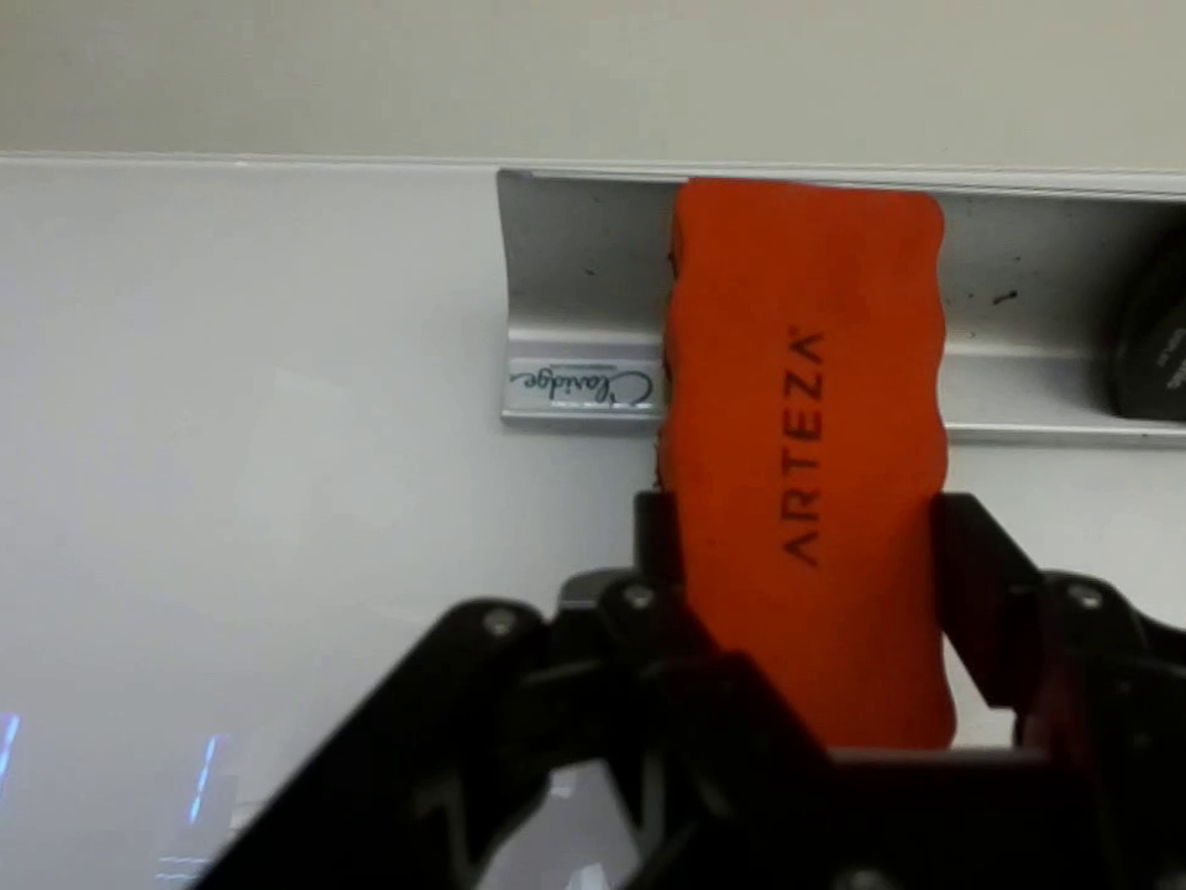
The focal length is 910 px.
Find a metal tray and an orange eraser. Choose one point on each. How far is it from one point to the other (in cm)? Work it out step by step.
Metal tray: at (580, 261), depth ≈ 21.6 cm
Orange eraser: at (808, 372), depth ≈ 16.8 cm
Difference across the image ≈ 5.5 cm
Depth difference = 21.6 - 16.8 = 4.8 cm
Total distance = √(difference across the image² + depth difference²) = √(5.5² + 4.8²) = 7.3 cm
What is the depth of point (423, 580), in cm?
21.7
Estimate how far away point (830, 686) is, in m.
0.15
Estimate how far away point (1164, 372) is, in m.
0.22
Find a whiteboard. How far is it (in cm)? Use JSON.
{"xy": [148, 495], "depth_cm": 22.2}
